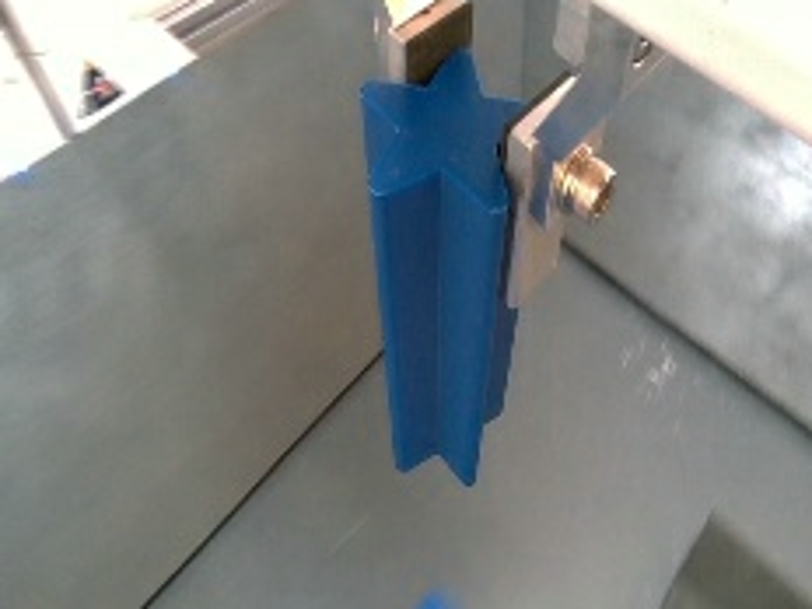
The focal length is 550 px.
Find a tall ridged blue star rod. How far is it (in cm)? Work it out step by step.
Position in the image: (439, 204)
Edges: (380, 273), (502, 262)
Size in pixels = sqrt((502 - 380)**2 + (273 - 262)**2) = 122 px
True size ~ 3.1 cm
Depth = focal length * true size / size in pixels = 550 * 3.1 / 122 = 14.0 cm
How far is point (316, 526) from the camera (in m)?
0.39
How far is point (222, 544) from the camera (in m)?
0.38
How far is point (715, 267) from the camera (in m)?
0.45
